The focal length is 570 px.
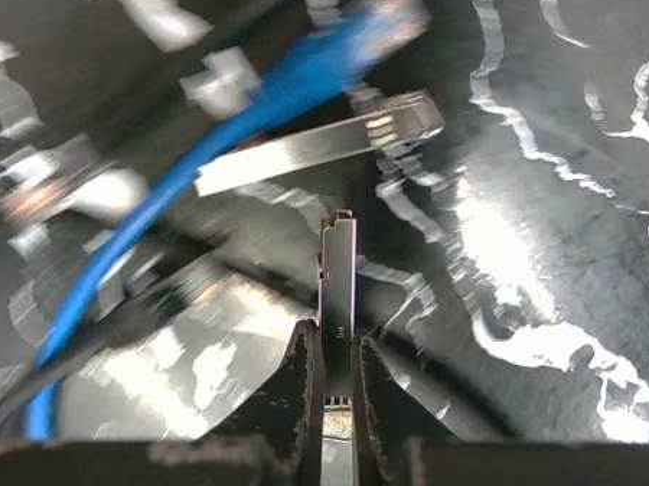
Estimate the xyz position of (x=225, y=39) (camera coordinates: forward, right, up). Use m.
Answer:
(0.143, -0.024, 0.050)

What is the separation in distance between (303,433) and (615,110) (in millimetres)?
115

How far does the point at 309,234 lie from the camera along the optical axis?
16.2 cm

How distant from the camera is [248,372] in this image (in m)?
0.181

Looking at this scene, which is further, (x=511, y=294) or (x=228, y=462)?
(x=511, y=294)

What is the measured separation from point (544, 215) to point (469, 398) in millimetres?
63

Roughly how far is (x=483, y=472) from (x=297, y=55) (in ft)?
0.386

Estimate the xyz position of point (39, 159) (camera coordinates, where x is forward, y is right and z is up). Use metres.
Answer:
(0.164, -0.080, 0.024)

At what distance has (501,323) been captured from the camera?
166 mm

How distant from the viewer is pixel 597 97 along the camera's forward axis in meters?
0.141

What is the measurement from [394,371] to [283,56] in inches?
3.83

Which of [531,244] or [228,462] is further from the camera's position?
[531,244]

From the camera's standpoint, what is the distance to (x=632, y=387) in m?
0.168

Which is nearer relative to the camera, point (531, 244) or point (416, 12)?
point (416, 12)

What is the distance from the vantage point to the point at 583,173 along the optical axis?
148mm

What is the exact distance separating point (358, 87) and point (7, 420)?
0.159m

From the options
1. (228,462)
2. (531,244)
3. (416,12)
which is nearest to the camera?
(228,462)

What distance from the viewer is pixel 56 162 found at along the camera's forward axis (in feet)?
0.463

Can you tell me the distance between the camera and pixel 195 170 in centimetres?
14.9

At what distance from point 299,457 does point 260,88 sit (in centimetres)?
9.2

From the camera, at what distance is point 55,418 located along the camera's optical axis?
0.195 m

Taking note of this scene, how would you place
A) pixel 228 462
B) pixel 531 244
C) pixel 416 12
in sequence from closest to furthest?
pixel 228 462 < pixel 416 12 < pixel 531 244

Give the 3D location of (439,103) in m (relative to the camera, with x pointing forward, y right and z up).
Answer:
(0.146, 0.030, 0.036)
